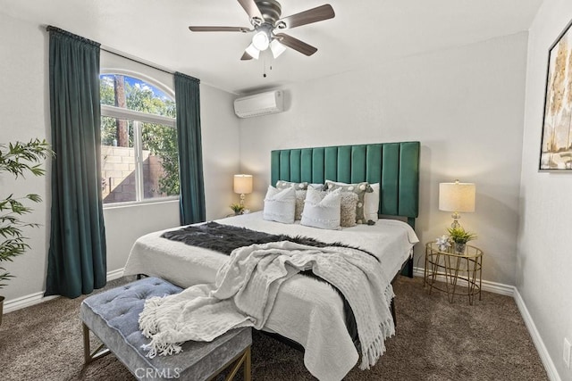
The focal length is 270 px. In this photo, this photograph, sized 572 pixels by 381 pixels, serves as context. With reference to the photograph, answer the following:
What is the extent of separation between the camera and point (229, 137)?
4586mm

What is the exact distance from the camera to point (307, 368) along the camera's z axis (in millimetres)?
1343

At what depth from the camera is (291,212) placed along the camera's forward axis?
3.17m

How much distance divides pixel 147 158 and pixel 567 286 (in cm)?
413

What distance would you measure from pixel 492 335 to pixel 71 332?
324 cm

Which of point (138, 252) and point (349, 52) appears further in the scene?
point (349, 52)

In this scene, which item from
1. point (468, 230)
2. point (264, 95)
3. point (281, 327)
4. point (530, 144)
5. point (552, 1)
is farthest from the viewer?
point (264, 95)

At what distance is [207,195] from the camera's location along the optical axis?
14.0ft

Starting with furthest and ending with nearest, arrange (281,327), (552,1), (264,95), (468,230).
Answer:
1. (264,95)
2. (468,230)
3. (552,1)
4. (281,327)

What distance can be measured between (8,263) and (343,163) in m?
3.57

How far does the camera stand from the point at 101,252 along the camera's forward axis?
292 cm

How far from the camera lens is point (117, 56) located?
10.3 feet

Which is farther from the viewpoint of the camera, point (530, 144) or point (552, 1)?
point (530, 144)

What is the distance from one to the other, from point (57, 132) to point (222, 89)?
2.40m

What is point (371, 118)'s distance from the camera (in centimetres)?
346

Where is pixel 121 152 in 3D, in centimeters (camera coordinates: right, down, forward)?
(-203, -48, 337)

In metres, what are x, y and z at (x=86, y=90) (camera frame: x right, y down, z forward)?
(-2.06, -1.03, 2.80)

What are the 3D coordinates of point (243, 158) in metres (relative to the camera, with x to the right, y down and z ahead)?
(-0.75, -0.56, 4.77)

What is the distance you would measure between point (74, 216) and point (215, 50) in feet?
7.48

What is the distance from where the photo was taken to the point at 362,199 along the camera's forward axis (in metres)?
3.08

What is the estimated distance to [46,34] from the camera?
8.47 ft

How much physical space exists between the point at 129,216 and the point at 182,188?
29.9 inches
